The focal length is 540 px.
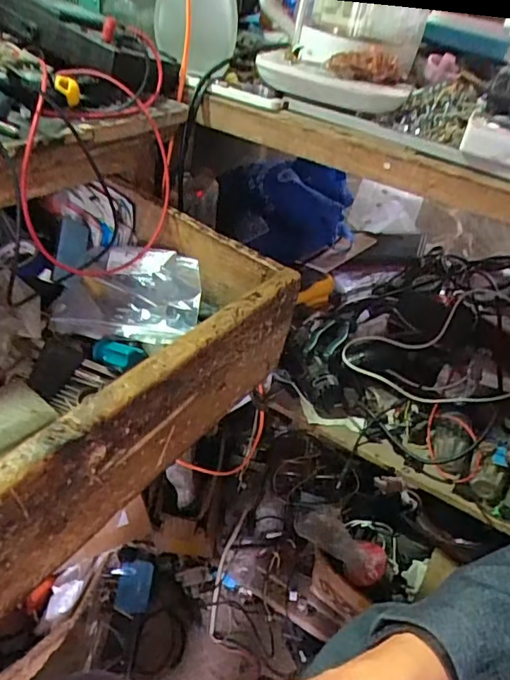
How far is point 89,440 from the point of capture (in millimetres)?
339

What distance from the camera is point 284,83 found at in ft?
1.85

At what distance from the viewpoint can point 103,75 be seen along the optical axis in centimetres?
50.6

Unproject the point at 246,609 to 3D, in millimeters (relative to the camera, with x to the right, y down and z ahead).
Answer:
(-16, 484, 974)

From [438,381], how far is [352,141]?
1.320 ft

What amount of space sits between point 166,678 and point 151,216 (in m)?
0.75

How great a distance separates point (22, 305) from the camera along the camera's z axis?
1.643 feet

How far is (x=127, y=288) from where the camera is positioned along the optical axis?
536 millimetres

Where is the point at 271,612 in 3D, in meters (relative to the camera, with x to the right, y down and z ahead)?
(0.029, 0.483, 0.963)

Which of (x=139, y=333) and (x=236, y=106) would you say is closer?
(x=139, y=333)

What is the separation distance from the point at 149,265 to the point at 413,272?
1.823 feet

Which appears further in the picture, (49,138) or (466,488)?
(466,488)

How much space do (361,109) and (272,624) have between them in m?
0.84

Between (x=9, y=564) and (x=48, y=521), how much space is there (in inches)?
1.25

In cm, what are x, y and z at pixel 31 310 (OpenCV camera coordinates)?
(-20.9, -2.8, 50.7)

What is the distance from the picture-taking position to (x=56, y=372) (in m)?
0.49

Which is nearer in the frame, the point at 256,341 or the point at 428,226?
the point at 256,341

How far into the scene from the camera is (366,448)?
74.4cm

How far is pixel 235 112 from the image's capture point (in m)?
0.58

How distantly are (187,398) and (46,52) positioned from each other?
0.38 metres

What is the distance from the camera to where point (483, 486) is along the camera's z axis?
68.4 cm

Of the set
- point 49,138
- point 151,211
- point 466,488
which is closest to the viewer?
point 49,138

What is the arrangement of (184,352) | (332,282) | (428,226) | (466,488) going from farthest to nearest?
(428,226)
(332,282)
(466,488)
(184,352)
